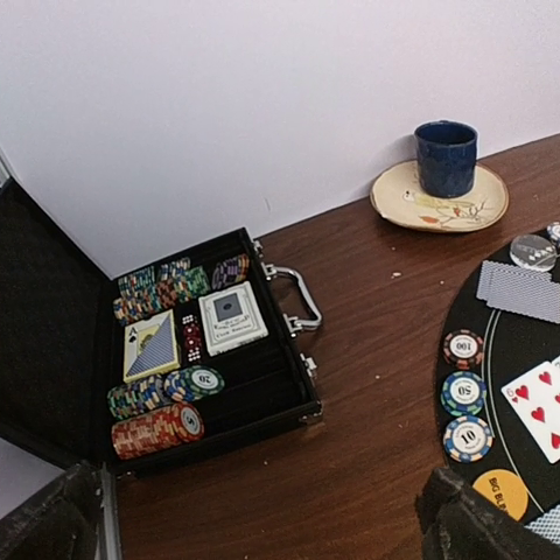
<question>Looking down the gripper's axis, how far ahead of the tips is the black case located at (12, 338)?
Options: 0.196 m | 0.323 m</question>
<answer>0.196 m</answer>
<question>Right or left: which way to slide the gripper toward the face-up heart card located at (559, 422)?
Options: left | right</question>
<answer>right</answer>
<question>need to line the fingers up with the black case, which way, left or right?
Options: right | left</question>
<answer>left</answer>
